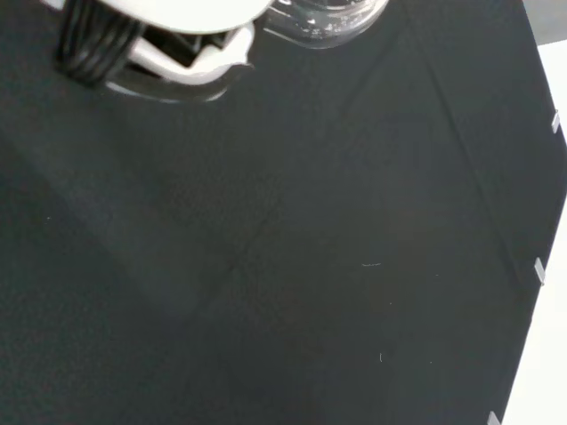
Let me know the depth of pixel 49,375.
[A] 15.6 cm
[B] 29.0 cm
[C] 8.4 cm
[B]
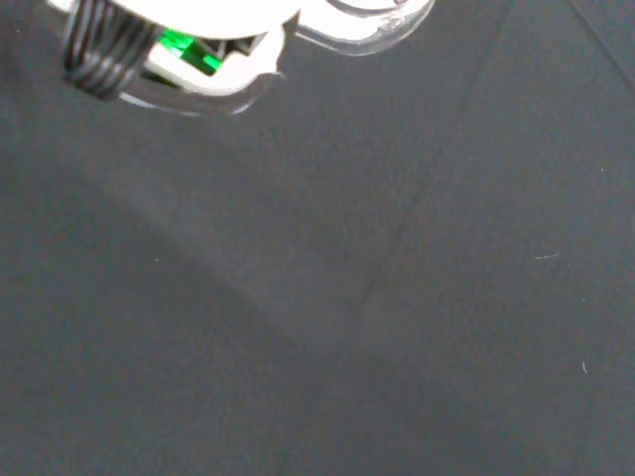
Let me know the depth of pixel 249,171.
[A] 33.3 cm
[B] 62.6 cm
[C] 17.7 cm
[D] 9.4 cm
[A]
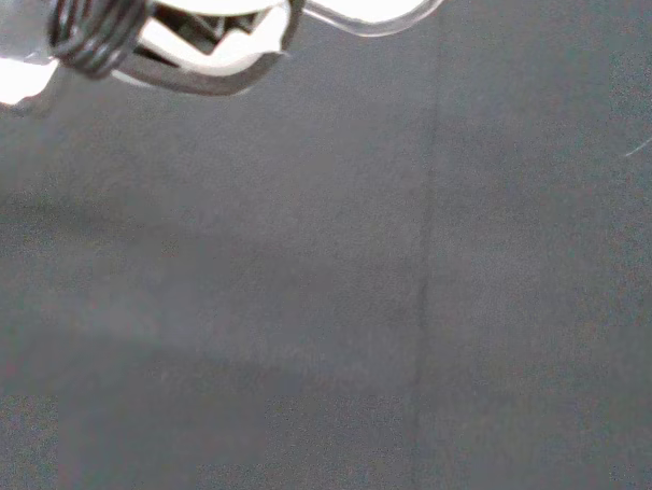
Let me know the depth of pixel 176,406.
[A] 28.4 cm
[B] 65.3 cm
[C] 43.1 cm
[A]
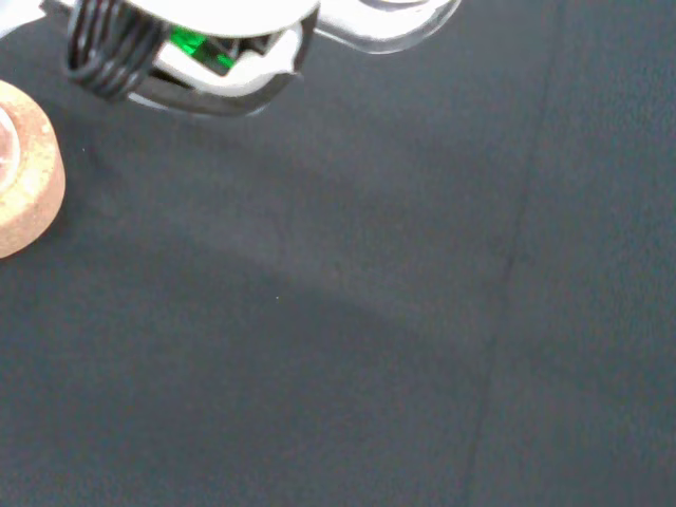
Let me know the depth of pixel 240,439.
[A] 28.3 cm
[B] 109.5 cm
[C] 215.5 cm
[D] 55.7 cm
[A]
